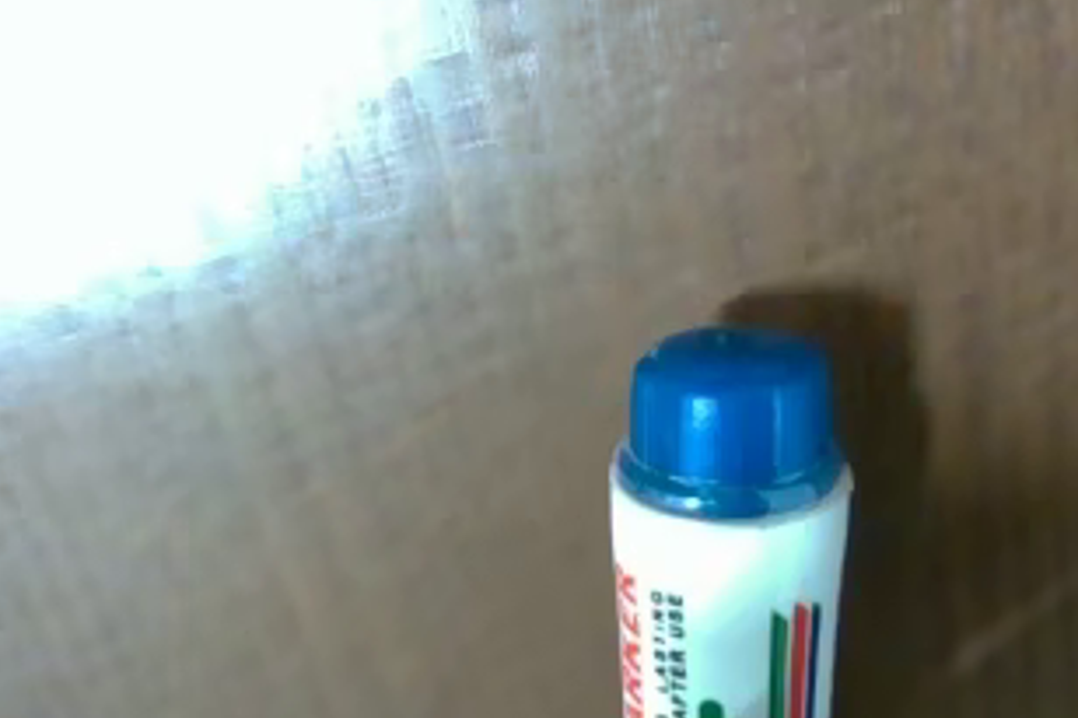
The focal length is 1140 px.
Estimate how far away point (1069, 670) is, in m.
0.096
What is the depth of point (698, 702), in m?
0.074
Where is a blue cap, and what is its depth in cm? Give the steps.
Position in the image: (729, 446)
Edge pixels: (631, 422), (831, 422)
Apparent size = 831 - 631 = 200 px
Actual size ~ 1.2 cm
Depth = focal length * actual size / apparent size = 1140 * 1.2 / 200 = 6.8 cm
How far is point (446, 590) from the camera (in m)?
0.097
